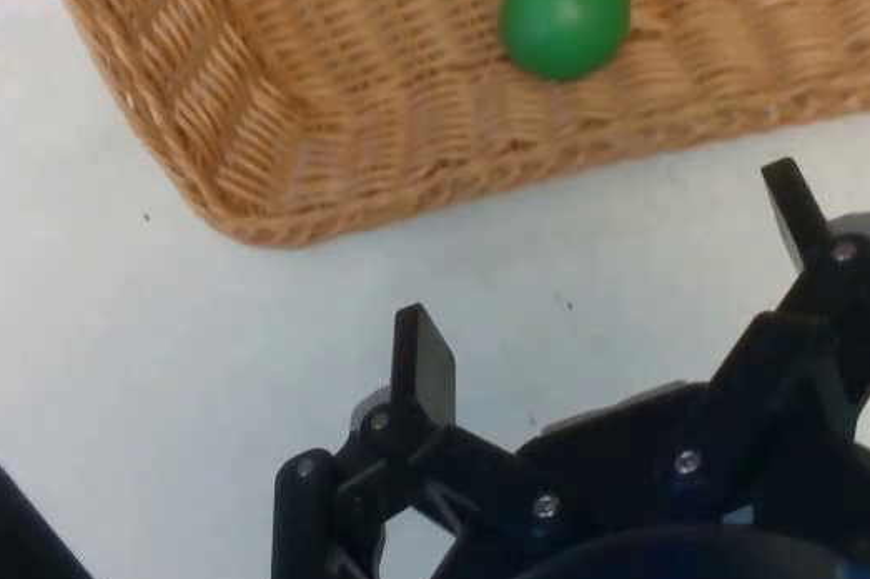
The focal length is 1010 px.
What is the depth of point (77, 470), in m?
0.555
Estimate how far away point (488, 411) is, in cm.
48.4
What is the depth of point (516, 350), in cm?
46.1
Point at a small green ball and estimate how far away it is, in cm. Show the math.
Location: (564, 27)
Edges: (499, 29), (627, 29)
Span in pixels = 627 - 499 = 128 px
Actual span ≈ 4.4 cm
Distance from the camera = focal length × actual span / span in pixels = 1010 × 4.4 / 128 = 34.7 cm
